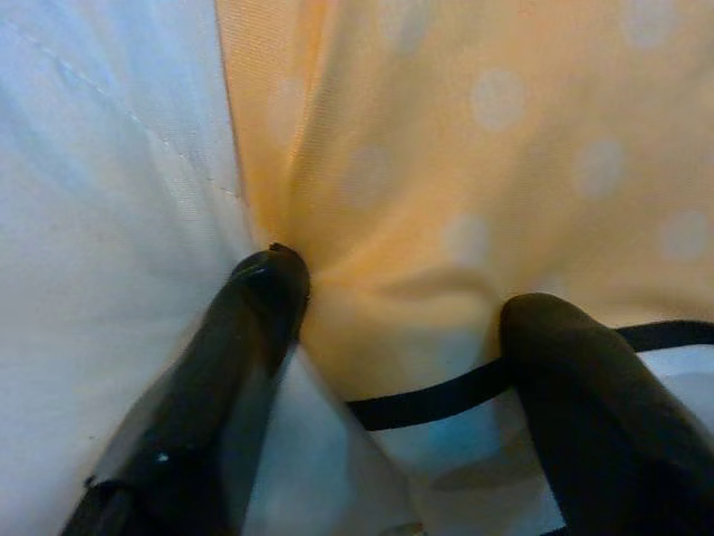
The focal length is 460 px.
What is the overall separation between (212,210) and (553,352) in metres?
0.070

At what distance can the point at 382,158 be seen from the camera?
0.090 metres

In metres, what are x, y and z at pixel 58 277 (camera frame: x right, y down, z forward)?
(-0.054, 0.002, 0.082)

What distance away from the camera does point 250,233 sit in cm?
9.5

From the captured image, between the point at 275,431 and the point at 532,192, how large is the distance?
0.072 metres

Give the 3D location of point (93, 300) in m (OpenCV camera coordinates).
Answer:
(-0.049, 0.006, 0.084)

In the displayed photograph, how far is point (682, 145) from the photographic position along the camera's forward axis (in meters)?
0.093

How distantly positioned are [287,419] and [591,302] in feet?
0.232

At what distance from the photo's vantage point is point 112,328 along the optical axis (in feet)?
0.278

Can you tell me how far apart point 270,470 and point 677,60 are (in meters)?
0.117

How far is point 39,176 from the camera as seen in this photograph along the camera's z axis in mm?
81

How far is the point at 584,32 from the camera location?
87 mm

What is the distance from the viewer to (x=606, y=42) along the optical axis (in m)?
0.088

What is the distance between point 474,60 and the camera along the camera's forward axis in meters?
0.087

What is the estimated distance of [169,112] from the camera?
0.286ft

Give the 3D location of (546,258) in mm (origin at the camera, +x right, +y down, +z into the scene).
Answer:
(40, -2, 97)

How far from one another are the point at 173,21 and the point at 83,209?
0.039 meters
